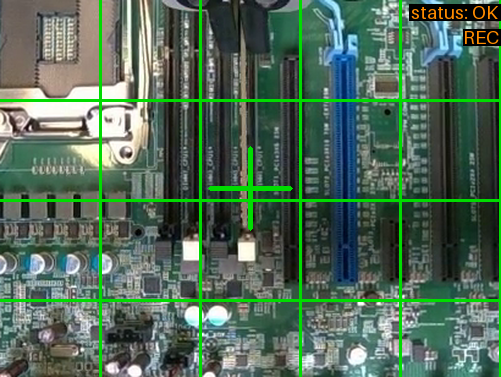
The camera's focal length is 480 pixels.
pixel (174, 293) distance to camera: 19.7 cm.
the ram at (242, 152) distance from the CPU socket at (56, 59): 8.6 cm.
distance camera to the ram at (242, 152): 19.6 cm.
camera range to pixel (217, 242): 18.0 cm.
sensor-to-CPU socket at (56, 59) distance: 20.5 cm.
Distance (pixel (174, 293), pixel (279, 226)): 5.1 cm.
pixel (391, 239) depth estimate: 19.0 cm.
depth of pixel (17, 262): 20.0 cm.
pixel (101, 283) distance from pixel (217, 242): 5.5 cm.
